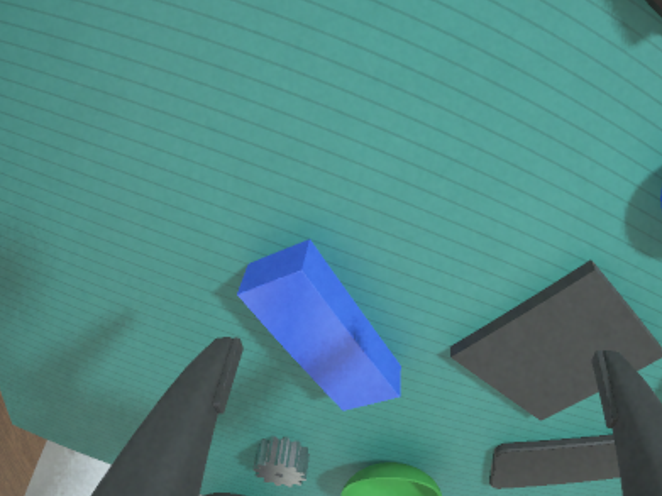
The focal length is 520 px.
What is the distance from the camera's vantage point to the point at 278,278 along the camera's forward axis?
0.780 feet

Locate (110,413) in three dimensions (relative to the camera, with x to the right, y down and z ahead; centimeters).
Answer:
(-18.6, 13.2, 38.7)

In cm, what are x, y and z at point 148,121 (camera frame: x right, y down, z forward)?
(-8.4, -5.8, 22.1)

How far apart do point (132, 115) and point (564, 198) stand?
0.20 metres

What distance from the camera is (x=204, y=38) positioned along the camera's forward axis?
19.5cm

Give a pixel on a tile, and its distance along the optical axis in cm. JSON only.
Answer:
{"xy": [557, 342], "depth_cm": 26.3}

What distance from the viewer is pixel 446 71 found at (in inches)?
7.51

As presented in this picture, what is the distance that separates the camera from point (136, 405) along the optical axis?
372 millimetres

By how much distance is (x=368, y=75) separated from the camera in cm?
19.7

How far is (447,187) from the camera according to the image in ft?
0.73

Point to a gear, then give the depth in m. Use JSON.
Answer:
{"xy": [281, 461], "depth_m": 0.354}

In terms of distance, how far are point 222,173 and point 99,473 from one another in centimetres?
55.1

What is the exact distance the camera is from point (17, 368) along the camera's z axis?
36.9 cm

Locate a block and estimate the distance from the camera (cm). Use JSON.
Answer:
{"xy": [320, 325], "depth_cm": 25.3}

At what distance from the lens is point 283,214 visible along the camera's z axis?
0.24 m
